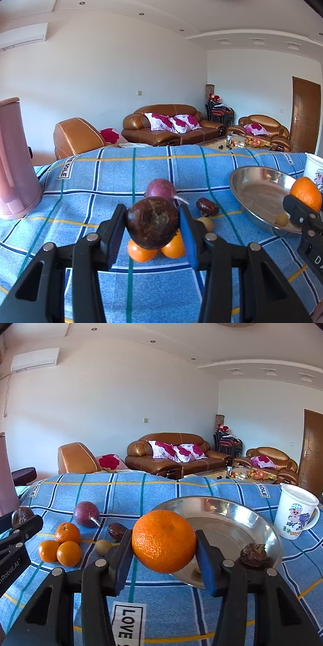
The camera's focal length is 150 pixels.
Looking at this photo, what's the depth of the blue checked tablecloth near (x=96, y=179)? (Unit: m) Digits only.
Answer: 0.29
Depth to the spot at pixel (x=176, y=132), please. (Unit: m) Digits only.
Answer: 2.51
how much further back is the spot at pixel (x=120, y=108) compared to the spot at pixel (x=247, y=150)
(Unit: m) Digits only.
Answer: 2.12
